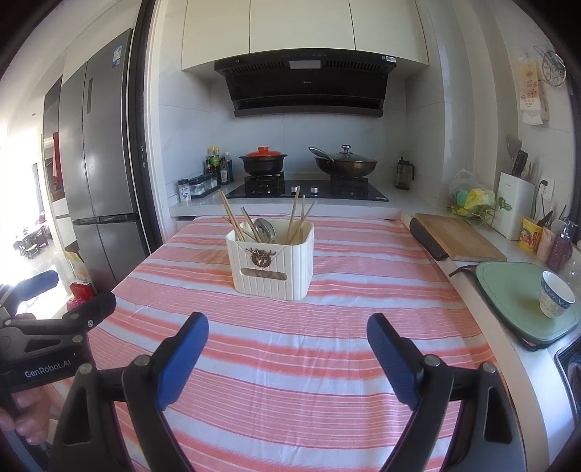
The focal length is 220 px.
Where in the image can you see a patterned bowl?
(555, 294)

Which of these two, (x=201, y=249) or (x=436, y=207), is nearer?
(x=201, y=249)

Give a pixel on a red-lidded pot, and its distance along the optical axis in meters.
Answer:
(263, 163), 1.039 meters

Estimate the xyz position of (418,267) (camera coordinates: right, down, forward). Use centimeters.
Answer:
(35.3, 4.4, 52.3)

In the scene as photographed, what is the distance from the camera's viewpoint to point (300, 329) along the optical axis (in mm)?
372

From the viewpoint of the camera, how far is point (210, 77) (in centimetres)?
101.2

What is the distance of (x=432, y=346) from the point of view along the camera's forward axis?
11.88 inches

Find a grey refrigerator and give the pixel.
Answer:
(98, 159)

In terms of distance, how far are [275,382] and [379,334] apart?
9.34 inches

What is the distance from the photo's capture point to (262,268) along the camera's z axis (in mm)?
422

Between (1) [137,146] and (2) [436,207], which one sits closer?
(1) [137,146]

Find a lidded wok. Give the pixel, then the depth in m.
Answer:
[345,165], 0.932 m

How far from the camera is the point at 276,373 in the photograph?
29.4 cm

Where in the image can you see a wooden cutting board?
(459,237)

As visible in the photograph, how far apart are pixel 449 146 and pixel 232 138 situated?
4.102 ft

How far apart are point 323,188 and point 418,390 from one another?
1.097 metres

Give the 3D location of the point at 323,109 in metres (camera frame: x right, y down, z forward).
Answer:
(0.209, -0.811, 1.076)

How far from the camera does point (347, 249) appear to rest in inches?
24.44

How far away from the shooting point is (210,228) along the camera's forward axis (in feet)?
2.643

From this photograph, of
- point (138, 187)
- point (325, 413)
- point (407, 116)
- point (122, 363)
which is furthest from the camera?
point (407, 116)

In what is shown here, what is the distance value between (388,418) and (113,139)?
135.6 cm

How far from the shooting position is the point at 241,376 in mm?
287

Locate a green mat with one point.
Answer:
[515, 301]
